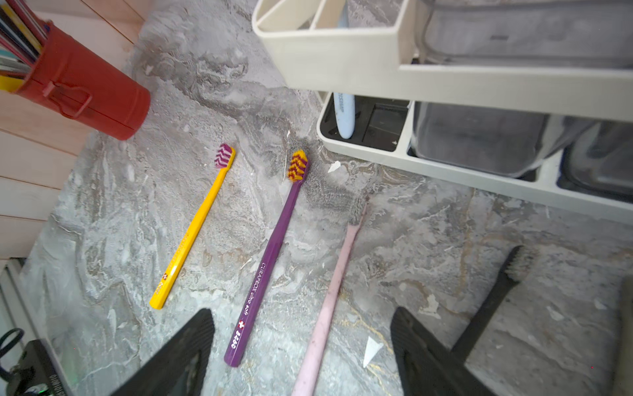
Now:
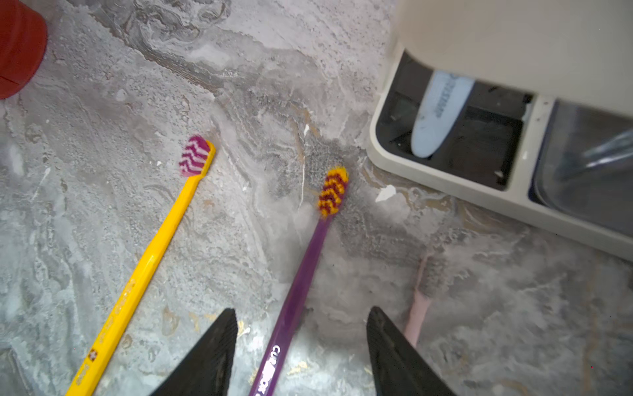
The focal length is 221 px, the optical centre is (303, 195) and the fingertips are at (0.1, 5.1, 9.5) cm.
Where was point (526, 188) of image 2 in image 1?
[406, 148]
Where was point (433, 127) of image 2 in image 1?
[343, 118]
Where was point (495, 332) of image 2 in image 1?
[401, 248]
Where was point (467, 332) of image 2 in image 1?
[383, 250]
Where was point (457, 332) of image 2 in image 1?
[377, 250]
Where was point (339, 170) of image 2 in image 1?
[299, 153]
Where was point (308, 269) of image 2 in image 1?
[285, 217]
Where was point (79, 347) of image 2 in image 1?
[158, 277]
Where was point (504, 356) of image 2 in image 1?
[407, 264]
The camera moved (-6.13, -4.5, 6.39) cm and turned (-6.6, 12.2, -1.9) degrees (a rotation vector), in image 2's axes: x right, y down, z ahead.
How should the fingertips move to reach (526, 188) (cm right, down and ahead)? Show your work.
Match in image 1: (406, 148)
Lens distortion: small
With the camera's turn undone = (406, 148) rotated by (6.6, -12.2, 1.9) degrees = (357, 128)
Shift in x = 357 - 526 = -169 px
Pixels from centre = 357 - 303 = 54 px
Depth = (focal length * move right - pixels from centre * move ahead) / shift = (221 * (-6.13) - 54 * 6.39) / (-169) = (-1354.73 - 345.06) / (-169) = -1699.79 / (-169) = 10.1 cm
Right of the camera = (x - centre x) * depth / focal length = (526 - 303) * 10.1 / 221 = 10.2 cm
Down from the camera = (y - centre y) * depth / focal length = (188 - 195) * 10.1 / 221 = -0.3 cm
From the fingertips = (right, down, depth) - fingertips = (10.2, -0.3, 10.1) - (0.1, 5.1, 9.5) = (10.1, -5.4, 0.6) cm
Between the fingers? no
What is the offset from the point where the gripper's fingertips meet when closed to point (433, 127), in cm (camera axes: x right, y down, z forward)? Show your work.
Match in image 1: (343, 118)
Lens distortion: small
With the camera's turn undone = (343, 118) rotated by (6.6, -12.2, 1.9) degrees = (299, 90)
Shift in x = 299 - 433 = -134 px
Pixels from centre = 299 - 303 = -4 px
Depth = (focal length * move right - pixels from centre * move ahead) / shift = (221 * (-6.13) - (-4) * 6.39) / (-134) = (-1354.73 - (-25.56)) / (-134) = -1329.17 / (-134) = 9.9 cm
Right of the camera: about 5.8 cm
Down from the camera: about -2.8 cm
From the fingertips = (right, down, depth) - fingertips = (5.8, -2.8, 9.9) - (0.1, 5.1, 9.5) = (5.7, -7.9, 0.4) cm
Between the fingers? no
